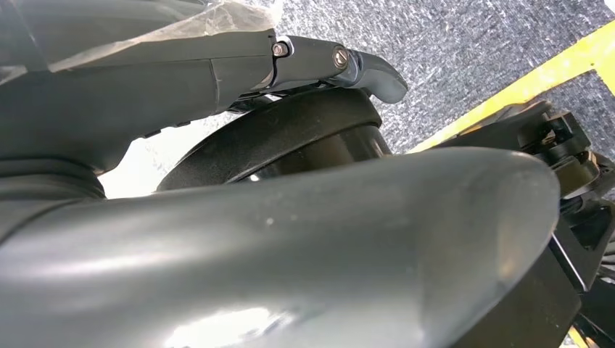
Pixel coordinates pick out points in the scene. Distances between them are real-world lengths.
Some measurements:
Could you work out the distance between the point at column 595, row 79 and the point at column 494, row 26? Tell me briefly. Answer: Around 21 centimeters, point to point.
Could you work out the distance between the point at column 552, row 19 and the point at column 339, row 105? Tell me briefly. Answer: Around 70 centimeters, point to point.
Could you work out the distance between the point at column 535, row 84 and the point at column 481, row 114? Tell me briefly. Answer: Around 11 centimeters, point to point.
